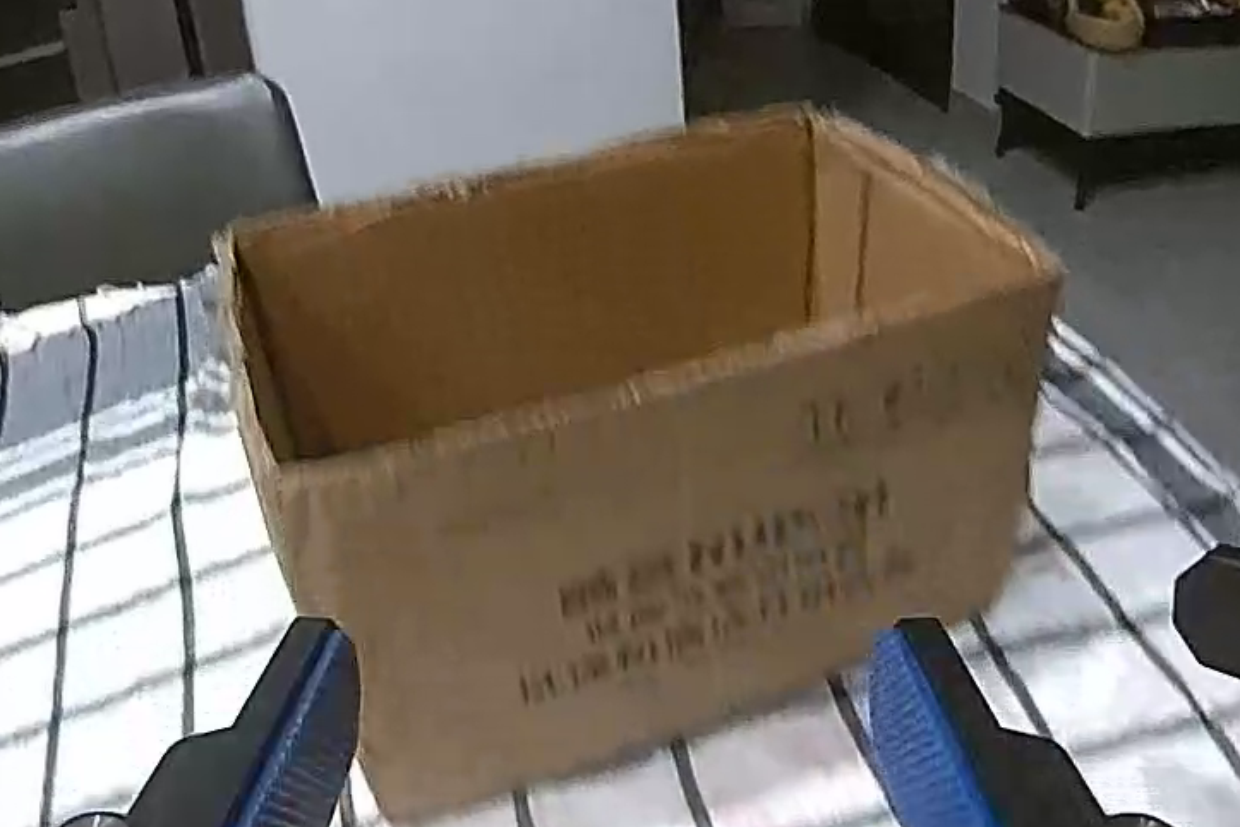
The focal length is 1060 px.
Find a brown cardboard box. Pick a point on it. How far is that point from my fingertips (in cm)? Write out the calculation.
Where the fingertips would meet: pixel (612, 644), depth ≈ 13.1 cm
Brown cardboard box: pixel (611, 445), depth ≈ 25.8 cm
Ahead = object depth − fingertip depth = 25.8 − 13.1 = 12.7 cm
Right of the fingertips ≈ 0.0 cm
Down from the fingertips ≈ -1.6 cm
Straight-line distance = √(ahead² + right² + down²) = √(12.7² + 0.0² + (-1.6)²) = 12.8 cm
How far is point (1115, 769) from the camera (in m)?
0.311
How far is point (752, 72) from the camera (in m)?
3.201
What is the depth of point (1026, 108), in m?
2.445
